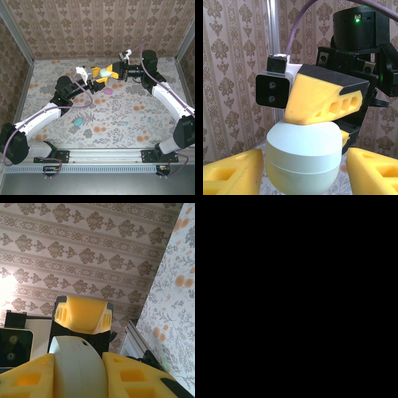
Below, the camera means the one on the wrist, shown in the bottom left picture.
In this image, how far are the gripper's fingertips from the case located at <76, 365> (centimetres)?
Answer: My estimate: 1.9cm.
